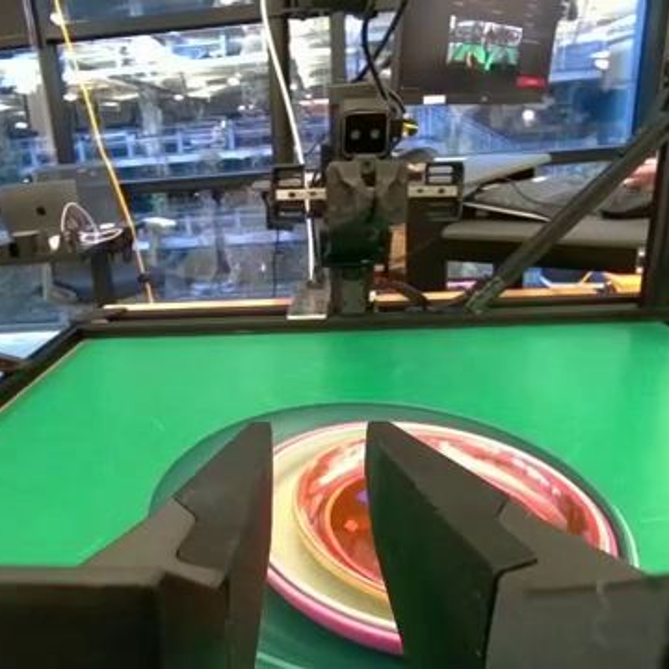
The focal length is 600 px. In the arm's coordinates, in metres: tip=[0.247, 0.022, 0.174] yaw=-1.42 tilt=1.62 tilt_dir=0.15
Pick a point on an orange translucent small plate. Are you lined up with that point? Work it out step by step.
Orange translucent small plate: pixel (331, 489)
Where the gripper would land if lowered vertically: below the picture
Gap right in the picture ≈ 0.021 m
Gap up in the picture ≈ 0.200 m
Picture right, in the arm's axes = (cos(yaw), sin(yaw)) = (cos(-1.42), sin(-1.42)) = (0.150, -0.989)
Picture up, in the arm's axes = (-sin(yaw), cos(yaw)) = (0.989, 0.150)
Move = gap right · picture right + gap up · picture up = 0.021 · (0.150, -0.989) + 0.200 · (0.989, 0.150) = (0.201, 0.009) m
Goal = tip + move = (0.247, 0.022) + (0.201, 0.009) = (0.448, 0.031) m
Length of the move = √(0.201² + 0.009²) = 0.201 m
Lined up (within 0.02 m)? 0.201 ≥ 0.02, so no
